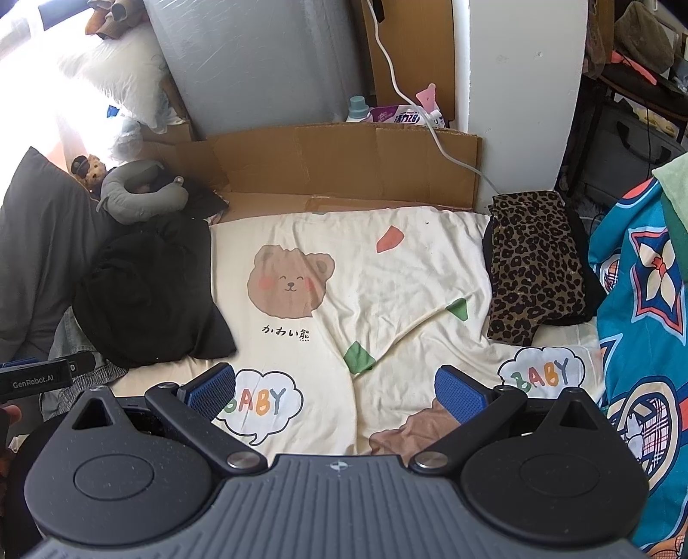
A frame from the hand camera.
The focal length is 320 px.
(1) Okay, the heaped garment at (146, 293) versus the folded garment at (533, 275): which one's closer to the camera?
Solution: the folded garment
(2) Which of the spot at pixel (228, 164) and the spot at pixel (492, 194) is at the front, depth-wise?
Solution: the spot at pixel (492, 194)
(3) Find the distance between the bed sheet at (387, 275) and the camera. Use inches.
Solution: 25.8in
(4) The spot at pixel (179, 348) vs the spot at pixel (188, 197): is the first one farther from the camera?
Solution: no
(5) dist the folded garment at (533, 275) to the bed sheet at (387, 275), in inches?
Solution: 11.7in
(6) Please tell me the depth of the spot at pixel (329, 233) as seen from the camera. Use inches.
Solution: 29.6in
